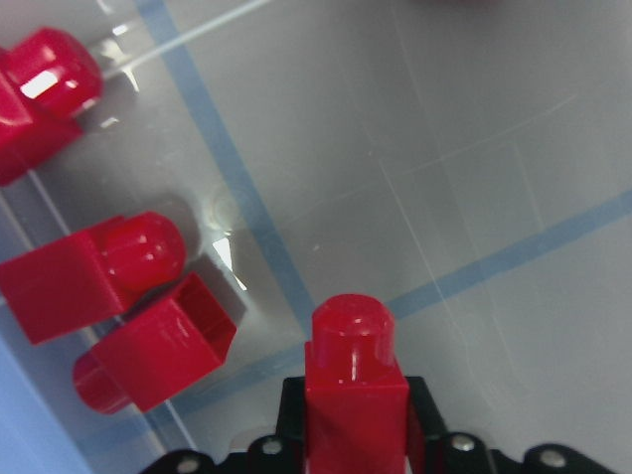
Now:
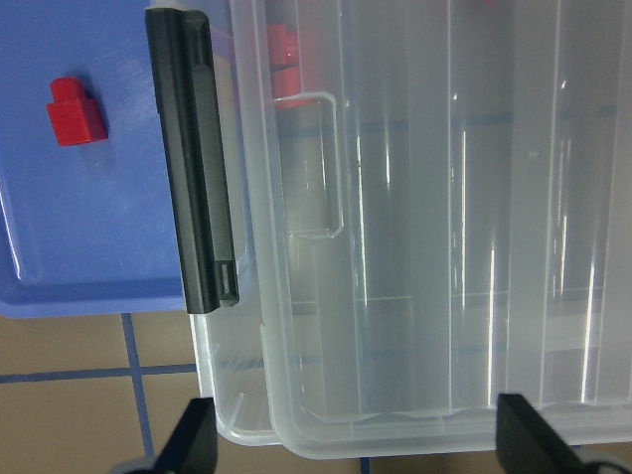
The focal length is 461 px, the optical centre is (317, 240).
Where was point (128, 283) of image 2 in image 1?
out of view
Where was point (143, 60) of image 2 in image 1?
out of view
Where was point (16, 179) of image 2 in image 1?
out of view
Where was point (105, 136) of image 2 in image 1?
out of view
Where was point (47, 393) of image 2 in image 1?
out of view
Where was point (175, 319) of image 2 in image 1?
out of view
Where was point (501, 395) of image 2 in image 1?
on the gripper
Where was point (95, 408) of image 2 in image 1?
out of view
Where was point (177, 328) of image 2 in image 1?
out of view
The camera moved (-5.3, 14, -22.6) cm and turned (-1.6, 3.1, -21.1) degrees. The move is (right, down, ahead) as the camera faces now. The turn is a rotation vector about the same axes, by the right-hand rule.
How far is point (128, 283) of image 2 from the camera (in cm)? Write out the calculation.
In image 1: out of view, so can't triangulate
Depth ≈ 45.6 cm
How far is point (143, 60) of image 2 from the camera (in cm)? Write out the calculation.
In image 1: out of view, so can't triangulate
Depth ≈ 41.2 cm
